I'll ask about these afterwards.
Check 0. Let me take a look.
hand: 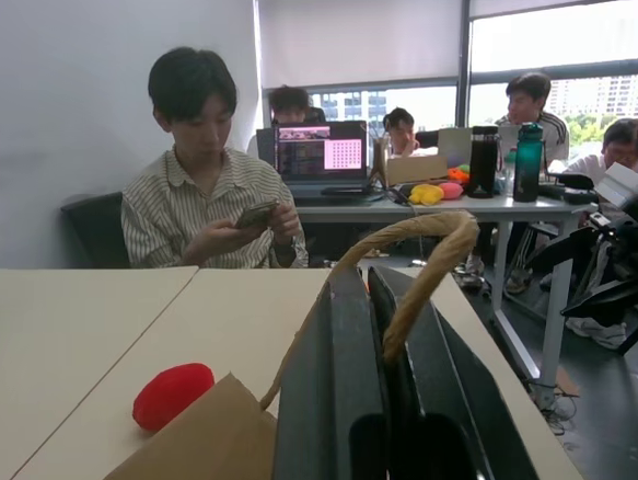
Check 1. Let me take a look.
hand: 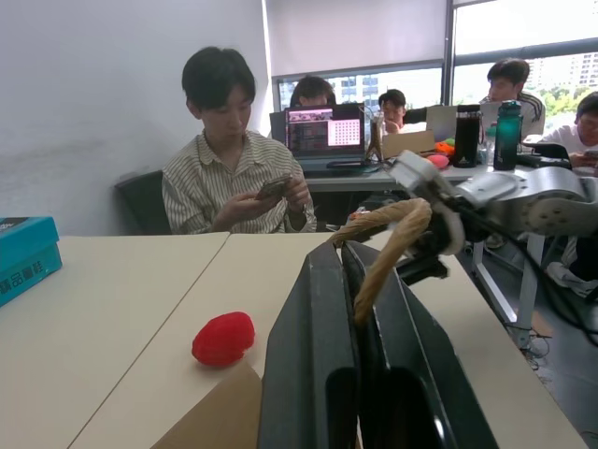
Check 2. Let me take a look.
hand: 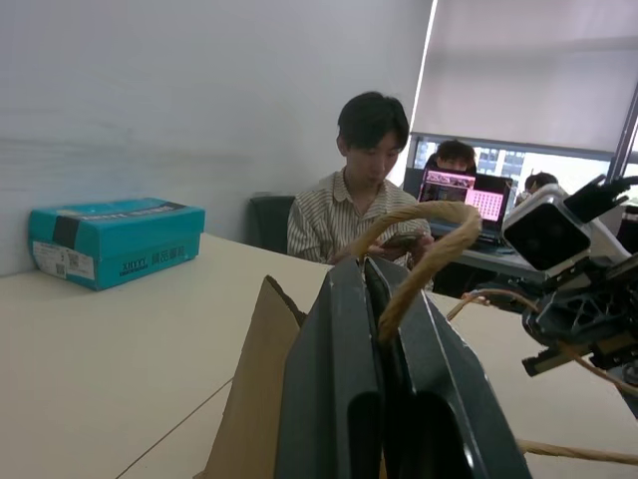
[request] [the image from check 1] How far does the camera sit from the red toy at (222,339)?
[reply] 412 mm
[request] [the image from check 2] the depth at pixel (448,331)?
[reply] 66 mm
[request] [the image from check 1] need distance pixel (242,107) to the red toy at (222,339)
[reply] 751 mm
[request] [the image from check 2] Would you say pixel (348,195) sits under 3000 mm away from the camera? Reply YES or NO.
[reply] YES
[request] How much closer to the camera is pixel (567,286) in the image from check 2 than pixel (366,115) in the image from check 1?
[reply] 1232 mm
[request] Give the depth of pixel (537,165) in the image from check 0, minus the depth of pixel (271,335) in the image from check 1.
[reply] 1103 mm
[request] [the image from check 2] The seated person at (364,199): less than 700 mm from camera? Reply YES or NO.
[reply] NO
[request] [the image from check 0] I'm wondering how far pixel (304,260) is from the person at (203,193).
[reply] 319 mm
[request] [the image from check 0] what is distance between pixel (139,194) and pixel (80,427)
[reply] 738 mm
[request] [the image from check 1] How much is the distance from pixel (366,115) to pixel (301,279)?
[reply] 1516 mm
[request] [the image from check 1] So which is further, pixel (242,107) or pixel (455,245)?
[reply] pixel (242,107)
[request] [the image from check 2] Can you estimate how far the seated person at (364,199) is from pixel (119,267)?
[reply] 722 mm
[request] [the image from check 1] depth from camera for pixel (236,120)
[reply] 1019 mm
